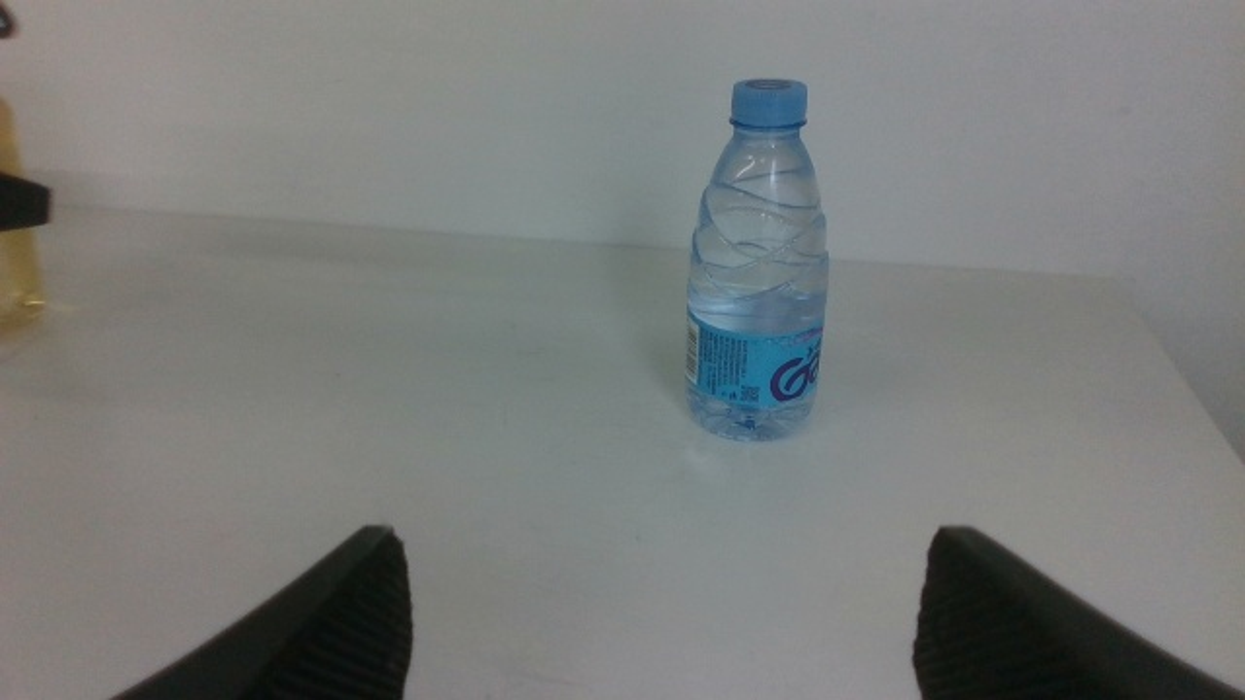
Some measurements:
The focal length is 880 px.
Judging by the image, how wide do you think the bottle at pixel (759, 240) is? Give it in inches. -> 2.5
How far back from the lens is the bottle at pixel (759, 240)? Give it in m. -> 0.378
